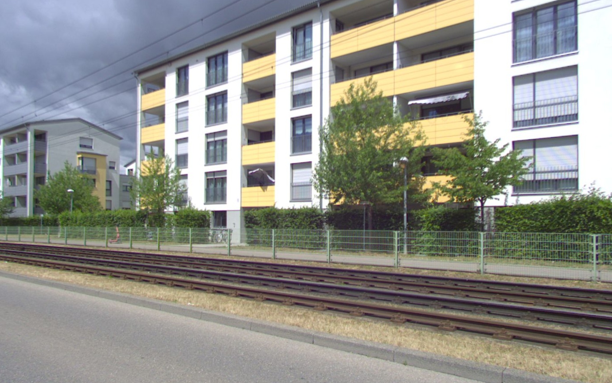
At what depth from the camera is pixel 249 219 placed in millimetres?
24821

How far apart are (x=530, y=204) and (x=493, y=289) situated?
7.21 meters

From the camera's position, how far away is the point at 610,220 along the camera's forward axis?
14.6m

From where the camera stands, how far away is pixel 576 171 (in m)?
18.2

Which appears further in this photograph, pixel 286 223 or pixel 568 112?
pixel 286 223

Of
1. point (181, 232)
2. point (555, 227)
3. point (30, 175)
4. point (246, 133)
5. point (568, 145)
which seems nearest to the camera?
point (555, 227)

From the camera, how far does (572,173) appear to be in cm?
1822

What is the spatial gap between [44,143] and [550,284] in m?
59.9

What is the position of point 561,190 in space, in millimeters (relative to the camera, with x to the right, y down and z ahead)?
(10324, -23, 18434)

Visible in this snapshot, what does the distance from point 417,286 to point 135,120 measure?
33.0 meters

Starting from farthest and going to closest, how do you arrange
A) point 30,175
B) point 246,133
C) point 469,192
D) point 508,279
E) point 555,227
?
1. point 30,175
2. point 246,133
3. point 469,192
4. point 555,227
5. point 508,279

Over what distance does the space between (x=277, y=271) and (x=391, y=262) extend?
4204 mm

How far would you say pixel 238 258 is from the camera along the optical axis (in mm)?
17246

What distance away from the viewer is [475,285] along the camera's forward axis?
10693 mm

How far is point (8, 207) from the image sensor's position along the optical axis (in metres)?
49.4

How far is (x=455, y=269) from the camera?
12.9 m

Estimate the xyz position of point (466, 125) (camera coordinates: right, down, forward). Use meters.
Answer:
(7.33, -2.91, 20.78)

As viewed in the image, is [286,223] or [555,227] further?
[286,223]

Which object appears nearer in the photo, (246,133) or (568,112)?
(568,112)

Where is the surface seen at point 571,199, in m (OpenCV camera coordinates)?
(9.07, 0.26, 15.60)

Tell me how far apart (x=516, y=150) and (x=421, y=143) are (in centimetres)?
475

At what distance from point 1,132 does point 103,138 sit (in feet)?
41.8

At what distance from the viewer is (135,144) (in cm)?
3704
